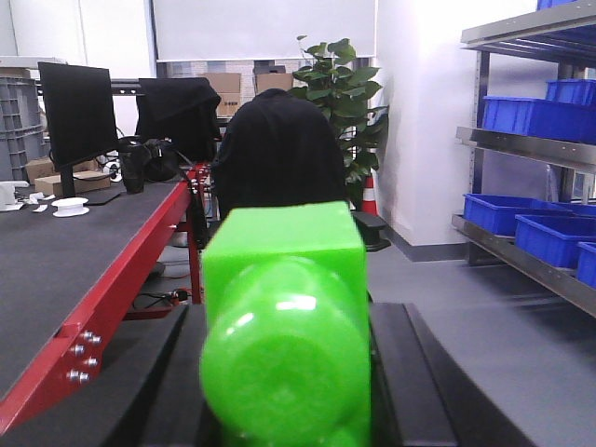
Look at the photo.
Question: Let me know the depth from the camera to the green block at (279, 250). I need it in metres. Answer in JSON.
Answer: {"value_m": 0.09}

